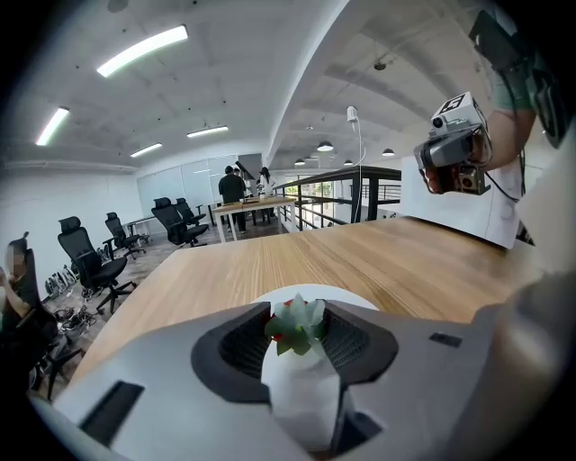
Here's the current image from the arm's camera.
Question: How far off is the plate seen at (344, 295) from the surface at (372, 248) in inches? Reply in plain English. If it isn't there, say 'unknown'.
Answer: About 7.4 inches apart.

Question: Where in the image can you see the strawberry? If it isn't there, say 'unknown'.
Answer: (297, 326)

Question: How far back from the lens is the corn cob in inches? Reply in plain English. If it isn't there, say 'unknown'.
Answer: unknown

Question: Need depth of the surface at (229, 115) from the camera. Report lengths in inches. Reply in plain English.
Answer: Around 131.5 inches.

